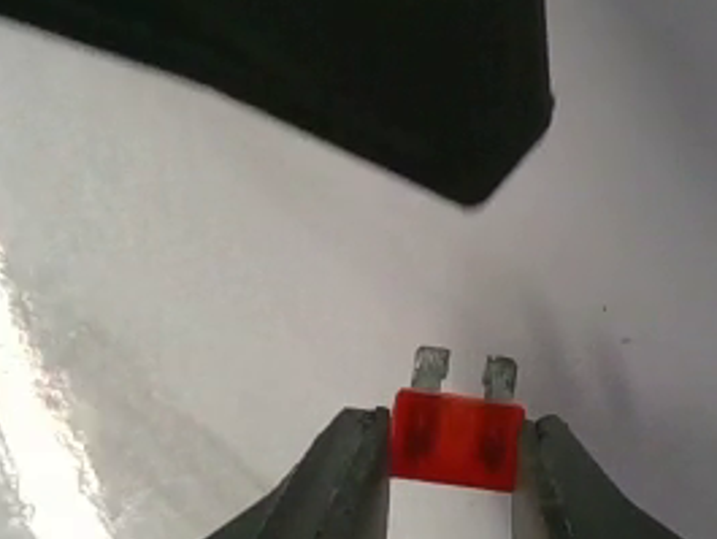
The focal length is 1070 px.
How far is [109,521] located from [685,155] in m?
0.121

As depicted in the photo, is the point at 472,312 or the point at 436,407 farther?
the point at 472,312

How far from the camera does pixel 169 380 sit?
19.2 cm

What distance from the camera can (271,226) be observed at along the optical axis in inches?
7.43

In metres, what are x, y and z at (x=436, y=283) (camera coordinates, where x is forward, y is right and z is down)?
(0.187, 0.014, 0.002)

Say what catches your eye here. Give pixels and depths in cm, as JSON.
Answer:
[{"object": "small red fuse", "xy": [458, 445], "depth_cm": 14.7}]

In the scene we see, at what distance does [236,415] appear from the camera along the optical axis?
0.626 ft

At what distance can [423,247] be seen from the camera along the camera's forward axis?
187 millimetres

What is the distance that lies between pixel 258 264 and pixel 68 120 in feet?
0.134

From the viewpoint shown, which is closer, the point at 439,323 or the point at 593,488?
the point at 593,488

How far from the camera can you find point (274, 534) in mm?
97

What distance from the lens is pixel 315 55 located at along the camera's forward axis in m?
0.086

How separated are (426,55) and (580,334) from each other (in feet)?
0.352

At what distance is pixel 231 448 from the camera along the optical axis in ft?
0.628

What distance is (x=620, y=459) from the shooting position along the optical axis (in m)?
0.186

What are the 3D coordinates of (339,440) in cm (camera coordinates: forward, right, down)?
(13.0, -0.2, 2.1)

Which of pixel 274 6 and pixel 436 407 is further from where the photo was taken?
pixel 436 407

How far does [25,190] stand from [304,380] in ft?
0.191
